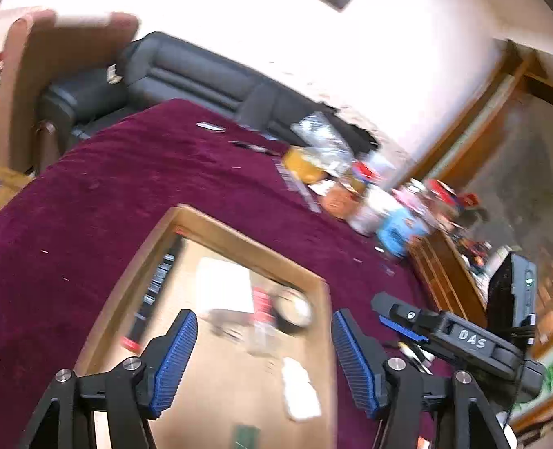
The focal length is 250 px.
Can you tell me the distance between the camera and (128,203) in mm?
261

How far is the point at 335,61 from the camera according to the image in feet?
4.470

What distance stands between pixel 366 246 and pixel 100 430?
58.0 cm

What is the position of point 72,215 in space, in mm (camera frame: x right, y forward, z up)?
(-213, 200, 16)

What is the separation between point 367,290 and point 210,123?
1.658 feet

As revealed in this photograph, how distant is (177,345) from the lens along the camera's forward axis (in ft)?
0.267

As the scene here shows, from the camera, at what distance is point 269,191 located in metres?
0.470

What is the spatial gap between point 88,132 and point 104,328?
107.6cm

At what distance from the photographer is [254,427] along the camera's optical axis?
153 millimetres

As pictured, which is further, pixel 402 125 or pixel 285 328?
pixel 402 125

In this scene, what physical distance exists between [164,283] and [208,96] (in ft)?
4.302

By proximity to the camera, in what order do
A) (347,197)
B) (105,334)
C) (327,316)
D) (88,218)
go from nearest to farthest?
(105,334) < (88,218) < (327,316) < (347,197)

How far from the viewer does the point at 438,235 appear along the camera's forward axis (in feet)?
3.842

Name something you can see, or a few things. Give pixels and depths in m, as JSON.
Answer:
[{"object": "red packet", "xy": [261, 301], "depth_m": 0.261}, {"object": "white block", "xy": [224, 284], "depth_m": 0.231}, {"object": "tape roll", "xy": [294, 309], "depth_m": 0.289}, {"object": "sofa", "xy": [179, 80], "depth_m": 1.162}, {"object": "shallow cardboard box", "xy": [245, 243], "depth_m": 0.282}]

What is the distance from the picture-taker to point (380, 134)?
1678mm

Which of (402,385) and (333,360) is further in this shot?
(333,360)

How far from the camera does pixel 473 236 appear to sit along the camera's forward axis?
3.852 ft

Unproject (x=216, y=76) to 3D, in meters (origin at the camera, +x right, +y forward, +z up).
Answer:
(-0.320, 1.202, 0.842)
